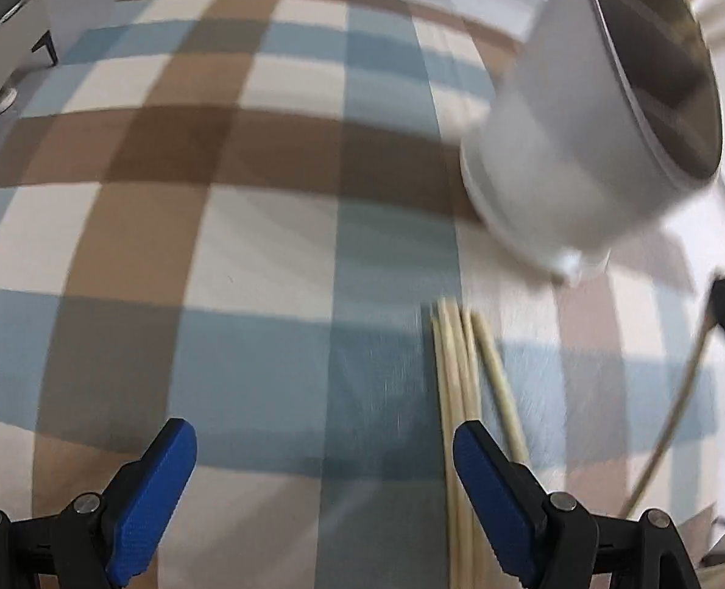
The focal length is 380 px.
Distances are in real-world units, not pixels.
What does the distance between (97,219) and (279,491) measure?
14.9 cm

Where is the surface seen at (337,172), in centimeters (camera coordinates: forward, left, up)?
(18.6, 1.2, 6.3)

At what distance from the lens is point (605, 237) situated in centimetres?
15.1

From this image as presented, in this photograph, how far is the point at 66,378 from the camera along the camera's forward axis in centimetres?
11.6

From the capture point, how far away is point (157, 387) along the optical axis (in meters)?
0.126

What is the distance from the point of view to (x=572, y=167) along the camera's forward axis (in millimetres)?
131

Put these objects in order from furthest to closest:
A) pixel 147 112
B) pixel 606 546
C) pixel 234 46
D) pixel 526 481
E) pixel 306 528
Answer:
pixel 234 46 > pixel 147 112 > pixel 306 528 > pixel 526 481 > pixel 606 546

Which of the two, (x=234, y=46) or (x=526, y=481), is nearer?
(x=526, y=481)

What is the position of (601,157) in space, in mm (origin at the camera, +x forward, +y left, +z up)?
(117, -93, 54)

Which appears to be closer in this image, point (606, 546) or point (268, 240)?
point (606, 546)

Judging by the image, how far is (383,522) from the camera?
0.420 feet

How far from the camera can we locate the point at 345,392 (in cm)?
14.5

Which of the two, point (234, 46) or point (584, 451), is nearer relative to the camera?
point (584, 451)

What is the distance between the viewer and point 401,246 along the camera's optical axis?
17.7cm

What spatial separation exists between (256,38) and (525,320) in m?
0.262

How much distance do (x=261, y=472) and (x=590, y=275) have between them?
21.8 cm

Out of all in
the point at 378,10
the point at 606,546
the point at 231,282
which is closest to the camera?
the point at 606,546

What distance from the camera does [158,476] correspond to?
79 millimetres

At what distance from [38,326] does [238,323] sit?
0.312ft

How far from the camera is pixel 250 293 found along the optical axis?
5.92 inches

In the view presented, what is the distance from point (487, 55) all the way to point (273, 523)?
392mm

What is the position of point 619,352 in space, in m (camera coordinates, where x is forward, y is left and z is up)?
(0.194, -0.163, -0.032)

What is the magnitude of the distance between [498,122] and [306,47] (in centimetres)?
15.8
